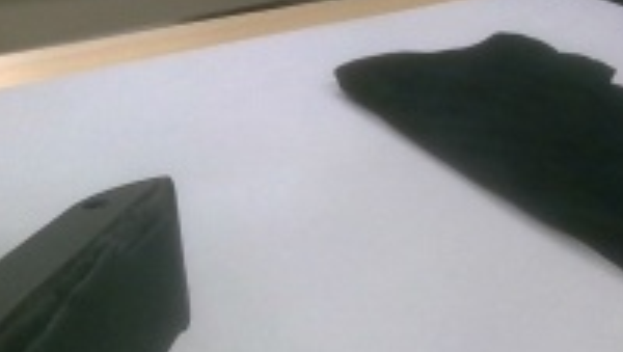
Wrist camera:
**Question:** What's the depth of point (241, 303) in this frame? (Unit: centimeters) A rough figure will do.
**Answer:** 28 centimeters from the camera.

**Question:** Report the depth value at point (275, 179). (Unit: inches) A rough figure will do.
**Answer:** It's roughly 14 inches from the lens.

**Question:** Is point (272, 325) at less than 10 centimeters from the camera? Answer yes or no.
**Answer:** no

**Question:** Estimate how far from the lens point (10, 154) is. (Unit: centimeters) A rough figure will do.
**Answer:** Its depth is about 37 centimeters.

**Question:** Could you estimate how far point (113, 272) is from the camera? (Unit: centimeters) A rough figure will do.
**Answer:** Depth: 8 centimeters.

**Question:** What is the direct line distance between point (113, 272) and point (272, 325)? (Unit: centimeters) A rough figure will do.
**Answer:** Estimated: 19 centimeters.

